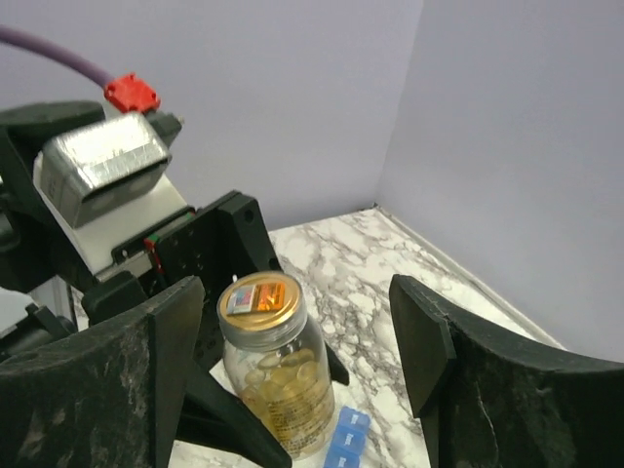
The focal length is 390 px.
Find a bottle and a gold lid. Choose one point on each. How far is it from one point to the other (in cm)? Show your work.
Bottle: pixel (276, 365), depth ≈ 16.6 cm
Gold lid: pixel (283, 290), depth ≈ 17.7 cm
Offset in the image plane ≈ 3.1 cm
Depth offset = 17.7 − 16.6 = 1.1 cm
Total distance = √(offset in the image plane² + depth offset²) = √(3.1² + 1.1²) = 3.3 cm
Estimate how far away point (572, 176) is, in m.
0.630
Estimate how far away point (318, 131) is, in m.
0.830
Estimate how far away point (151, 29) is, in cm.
56.2
